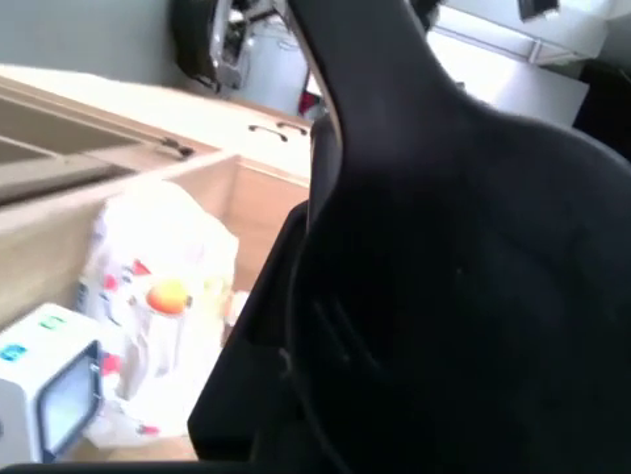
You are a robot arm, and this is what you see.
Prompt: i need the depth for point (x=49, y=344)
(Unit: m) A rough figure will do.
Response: 0.38 m

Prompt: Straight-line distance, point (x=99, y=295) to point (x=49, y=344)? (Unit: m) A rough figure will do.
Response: 0.08 m

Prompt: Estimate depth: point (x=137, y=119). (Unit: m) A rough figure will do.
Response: 1.02 m

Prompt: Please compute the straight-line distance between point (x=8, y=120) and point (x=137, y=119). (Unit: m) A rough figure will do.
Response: 0.24 m

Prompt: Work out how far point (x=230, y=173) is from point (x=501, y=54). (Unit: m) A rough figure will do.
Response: 3.91 m

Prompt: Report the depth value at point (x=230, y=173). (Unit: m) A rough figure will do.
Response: 0.94 m

